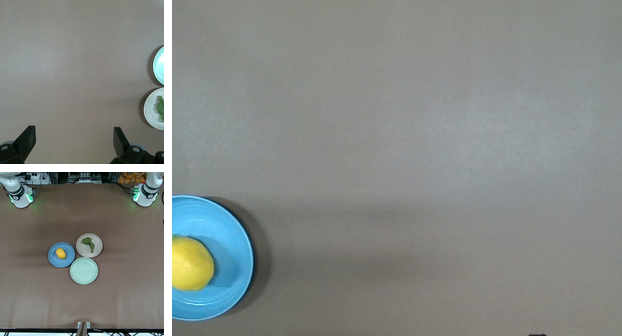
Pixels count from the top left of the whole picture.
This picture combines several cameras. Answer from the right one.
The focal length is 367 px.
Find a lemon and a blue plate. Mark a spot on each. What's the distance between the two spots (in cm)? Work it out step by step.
Lemon: at (185, 262), depth: about 53.2 cm
Blue plate: at (226, 291), depth: about 58.1 cm
Difference across the image: about 6.2 cm
Depth difference = 58.1 - 53.2 = 4.9 cm
Total distance = sqrt(difference across the image^2 + depth difference^2) = sqrt(6.2^2 + 4.9^2) = 7.9 cm
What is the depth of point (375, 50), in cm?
55.2
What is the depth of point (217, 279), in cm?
58.2
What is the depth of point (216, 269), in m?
0.580
